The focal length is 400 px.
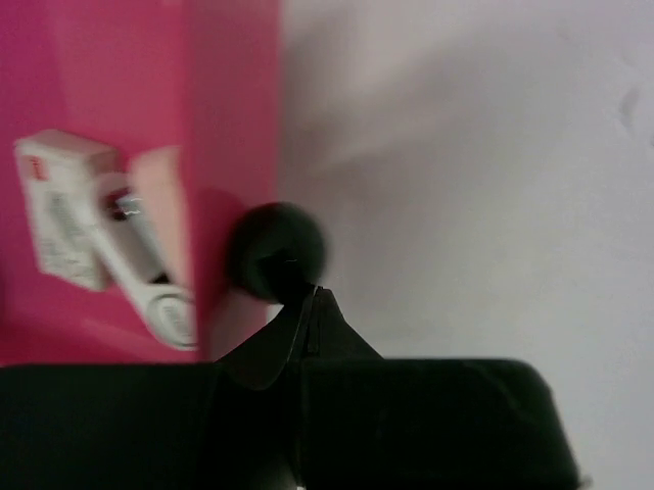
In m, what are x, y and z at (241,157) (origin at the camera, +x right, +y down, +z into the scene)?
(-0.025, -0.025, 0.113)

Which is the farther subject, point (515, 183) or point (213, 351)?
point (515, 183)

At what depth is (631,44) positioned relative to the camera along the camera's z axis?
0.473 feet

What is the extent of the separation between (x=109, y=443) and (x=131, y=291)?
0.380 ft

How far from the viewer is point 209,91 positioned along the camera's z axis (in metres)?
0.092

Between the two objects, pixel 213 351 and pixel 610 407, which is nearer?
pixel 213 351

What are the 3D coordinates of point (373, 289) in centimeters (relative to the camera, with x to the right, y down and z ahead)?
(2.6, 2.7, 24.5)

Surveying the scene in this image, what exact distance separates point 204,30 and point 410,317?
0.191m

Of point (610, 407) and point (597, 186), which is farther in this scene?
point (610, 407)

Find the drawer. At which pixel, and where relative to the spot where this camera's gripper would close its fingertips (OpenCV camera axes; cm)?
(123, 153), offset (-6.8, -5.2, -0.6)

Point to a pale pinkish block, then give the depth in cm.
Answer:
(158, 189), 11.7 cm

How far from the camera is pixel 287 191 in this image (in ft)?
0.832

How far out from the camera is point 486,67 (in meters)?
0.171

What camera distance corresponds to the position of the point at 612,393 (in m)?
0.190

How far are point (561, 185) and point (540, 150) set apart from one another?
0.018m

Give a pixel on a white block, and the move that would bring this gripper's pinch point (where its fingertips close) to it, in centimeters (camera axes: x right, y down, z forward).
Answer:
[61, 209], offset (-9.0, -3.1, -0.7)

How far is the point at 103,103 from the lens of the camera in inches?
5.49

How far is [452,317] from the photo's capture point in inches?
8.77

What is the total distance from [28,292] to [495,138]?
9.03 inches

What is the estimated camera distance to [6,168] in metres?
0.165
